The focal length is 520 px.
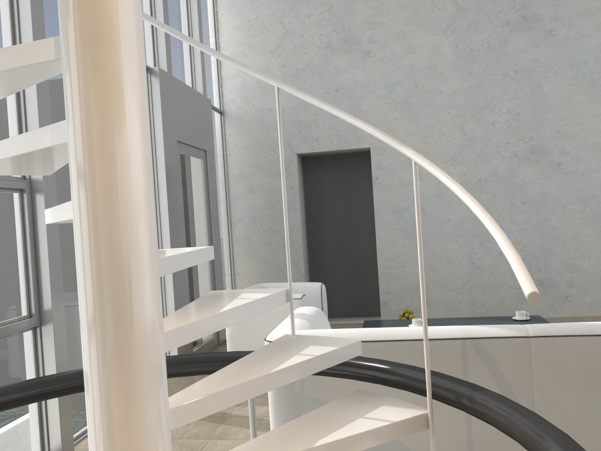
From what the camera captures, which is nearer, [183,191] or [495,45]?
[183,191]

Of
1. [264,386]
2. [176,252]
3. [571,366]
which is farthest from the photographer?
[571,366]

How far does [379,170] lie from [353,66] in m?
1.29

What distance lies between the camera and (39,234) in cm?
294

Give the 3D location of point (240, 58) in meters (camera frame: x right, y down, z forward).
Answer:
(-0.75, -2.08, 6.48)

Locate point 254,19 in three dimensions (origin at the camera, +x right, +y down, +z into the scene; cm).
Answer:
(-57, -254, 643)

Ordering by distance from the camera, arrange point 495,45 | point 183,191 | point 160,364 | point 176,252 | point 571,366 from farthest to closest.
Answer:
point 495,45, point 183,191, point 571,366, point 176,252, point 160,364

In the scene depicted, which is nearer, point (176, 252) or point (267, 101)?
point (176, 252)

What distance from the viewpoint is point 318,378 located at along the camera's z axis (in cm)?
260

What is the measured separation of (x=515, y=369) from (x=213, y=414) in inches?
80.5

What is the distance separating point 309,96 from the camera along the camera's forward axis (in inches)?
84.0

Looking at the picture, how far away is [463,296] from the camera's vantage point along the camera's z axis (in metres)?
6.08

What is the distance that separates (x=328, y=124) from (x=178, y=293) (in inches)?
112

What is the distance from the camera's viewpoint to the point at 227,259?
644 centimetres

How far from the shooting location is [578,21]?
580 centimetres

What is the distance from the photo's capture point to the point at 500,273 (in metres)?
6.01

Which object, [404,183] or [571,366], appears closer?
[571,366]

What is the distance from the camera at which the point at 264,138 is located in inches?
254

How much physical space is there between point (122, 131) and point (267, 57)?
18.0 feet

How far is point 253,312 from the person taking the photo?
6.39 ft

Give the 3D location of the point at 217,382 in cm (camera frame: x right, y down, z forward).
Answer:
(-26, 49, 163)

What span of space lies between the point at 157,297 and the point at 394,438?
0.95 meters

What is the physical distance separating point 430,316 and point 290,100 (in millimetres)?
3097
